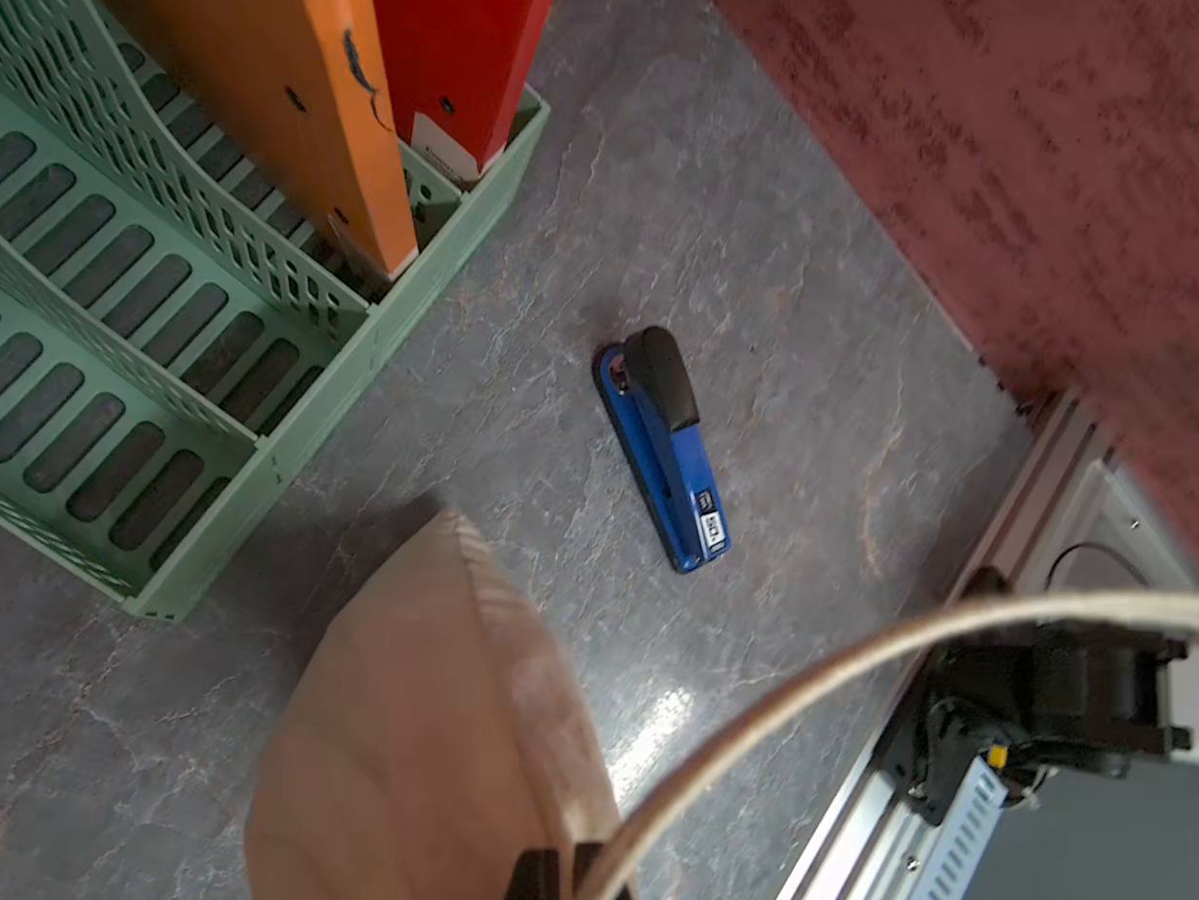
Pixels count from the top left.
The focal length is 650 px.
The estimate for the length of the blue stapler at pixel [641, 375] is 6 in.
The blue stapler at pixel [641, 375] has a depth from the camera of 16 in.
